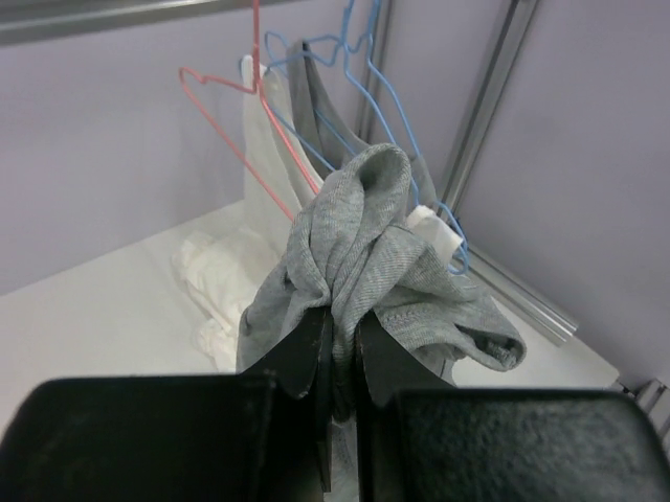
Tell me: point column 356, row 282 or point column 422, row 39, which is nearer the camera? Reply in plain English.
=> Between point column 356, row 282 and point column 422, row 39, the one that comes first in depth is point column 356, row 282.
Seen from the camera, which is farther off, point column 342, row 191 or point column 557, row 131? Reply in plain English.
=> Of point column 342, row 191 and point column 557, row 131, the more distant from the viewpoint is point column 557, row 131.
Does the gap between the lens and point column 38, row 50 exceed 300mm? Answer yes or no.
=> yes
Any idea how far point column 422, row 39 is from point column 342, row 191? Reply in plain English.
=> Straight-line distance, point column 422, row 39 to point column 342, row 191: 734mm.
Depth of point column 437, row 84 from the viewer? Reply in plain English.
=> Measured from the camera, point column 437, row 84 is 763mm away.
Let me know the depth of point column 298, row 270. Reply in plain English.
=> Measured from the camera, point column 298, row 270 is 127mm away.
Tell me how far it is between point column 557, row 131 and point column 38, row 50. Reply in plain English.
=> The actual distance between point column 557, row 131 and point column 38, row 50 is close to 695mm.
